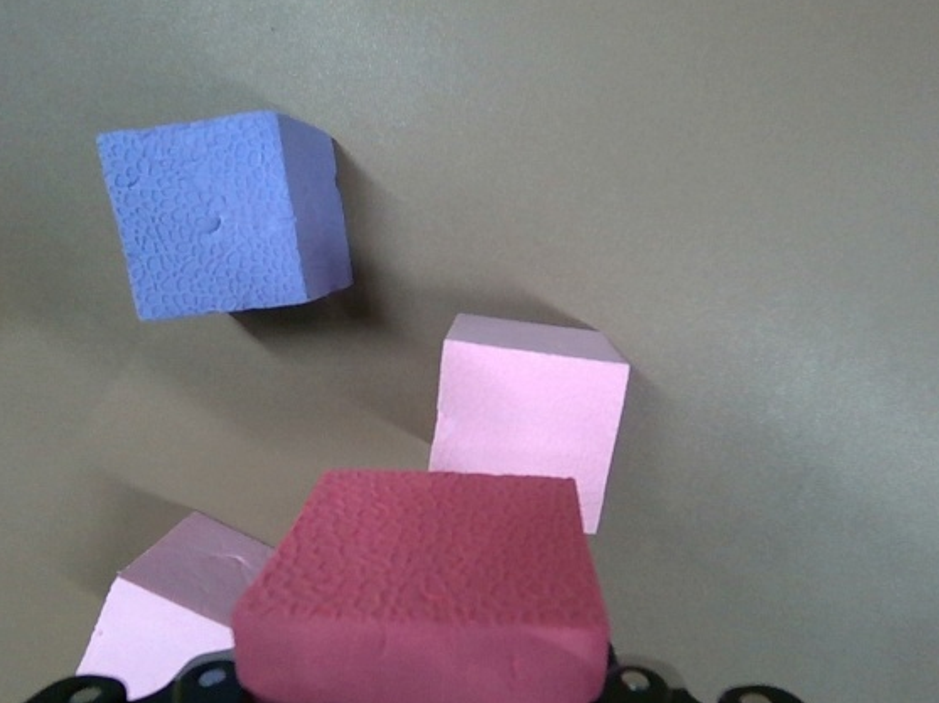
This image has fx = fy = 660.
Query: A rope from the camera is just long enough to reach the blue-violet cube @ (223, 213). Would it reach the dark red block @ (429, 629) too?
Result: yes
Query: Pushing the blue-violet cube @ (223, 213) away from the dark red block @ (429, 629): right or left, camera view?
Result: left
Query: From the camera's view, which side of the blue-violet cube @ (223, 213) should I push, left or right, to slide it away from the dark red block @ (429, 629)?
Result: right
